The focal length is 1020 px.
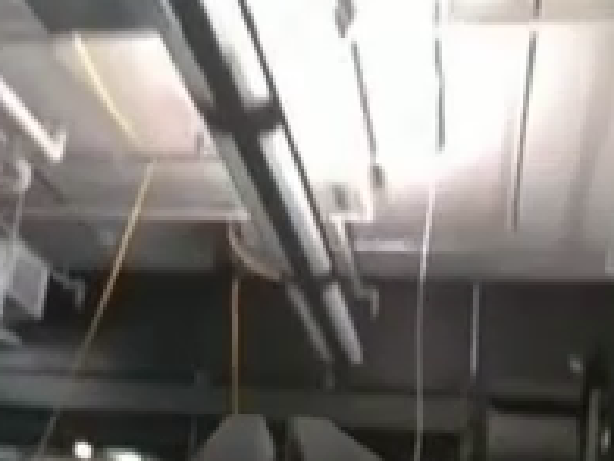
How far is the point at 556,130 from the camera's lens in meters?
3.727

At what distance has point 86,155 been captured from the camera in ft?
13.650

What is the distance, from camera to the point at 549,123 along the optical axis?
12.095 feet

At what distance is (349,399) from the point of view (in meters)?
4.718

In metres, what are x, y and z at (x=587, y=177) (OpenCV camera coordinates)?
(1.061, -0.198, 4.019)

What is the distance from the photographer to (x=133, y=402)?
4.780 m

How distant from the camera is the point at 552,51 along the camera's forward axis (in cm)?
330.4

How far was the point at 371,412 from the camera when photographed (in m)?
4.682

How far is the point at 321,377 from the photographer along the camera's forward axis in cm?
477.7

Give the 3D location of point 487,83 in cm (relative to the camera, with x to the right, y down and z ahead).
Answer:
(58.7, -48.4, 347.2)

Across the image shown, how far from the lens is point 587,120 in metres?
3.654
